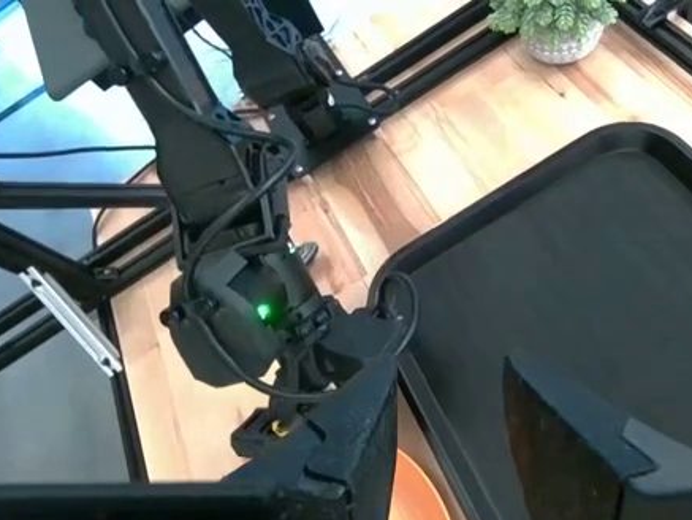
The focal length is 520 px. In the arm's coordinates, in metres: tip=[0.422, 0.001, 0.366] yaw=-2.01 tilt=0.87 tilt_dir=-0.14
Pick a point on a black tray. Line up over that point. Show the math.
Black tray: at (613, 268)
Going straight down, the gripper lands at: (566, 499)
Gap right in the picture ≈ 0.070 m
Gap up in the picture ≈ 0.204 m
Picture right, in the arm's axes = (cos(yaw), sin(yaw)) = (cos(-2.01), sin(-2.01)) = (-0.425, -0.905)
Picture up, in the arm's axes = (-sin(yaw), cos(yaw)) = (0.905, -0.425)
Move = gap right × picture right + gap up × picture up = 0.070 × (-0.425, -0.905) + 0.204 × (0.905, -0.425) = (0.155, -0.150) m
Goal = tip + move = (0.422, 0.001) + (0.155, -0.150) = (0.577, -0.149) m
Length of the move = √(0.155² + (-0.150)²) = 0.216 m
Lined up already (within 0.02 m)? 0.216 ≥ 0.02, so no
